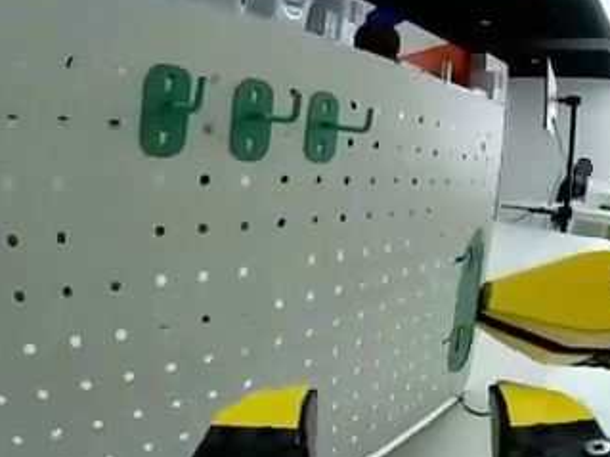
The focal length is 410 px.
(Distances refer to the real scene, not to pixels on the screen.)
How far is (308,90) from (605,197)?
4.025 m

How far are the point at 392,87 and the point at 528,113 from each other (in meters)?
5.326

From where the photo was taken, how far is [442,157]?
0.340 m

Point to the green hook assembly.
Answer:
(465,299)

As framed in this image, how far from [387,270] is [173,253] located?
0.586 feet

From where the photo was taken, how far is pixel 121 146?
17.6 centimetres

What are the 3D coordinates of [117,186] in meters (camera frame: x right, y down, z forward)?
(-0.091, -0.018, 0.179)

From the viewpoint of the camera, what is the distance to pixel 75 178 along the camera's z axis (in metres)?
0.165

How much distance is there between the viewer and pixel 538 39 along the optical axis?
3.798 meters

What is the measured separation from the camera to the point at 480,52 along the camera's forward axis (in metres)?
4.335

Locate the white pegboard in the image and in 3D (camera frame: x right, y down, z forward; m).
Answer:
(69, 285), at (-0.115, 0.029, 0.171)

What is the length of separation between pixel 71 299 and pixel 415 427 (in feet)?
1.253

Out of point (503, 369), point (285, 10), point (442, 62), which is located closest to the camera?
point (503, 369)

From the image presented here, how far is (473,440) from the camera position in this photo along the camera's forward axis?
0.381m

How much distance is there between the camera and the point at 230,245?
0.225 m

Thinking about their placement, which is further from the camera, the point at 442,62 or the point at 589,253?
the point at 442,62

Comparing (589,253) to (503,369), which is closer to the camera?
(589,253)

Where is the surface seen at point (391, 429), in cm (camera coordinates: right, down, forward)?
(7.8, 20.7, 37.3)

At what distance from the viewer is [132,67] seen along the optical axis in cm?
17.0
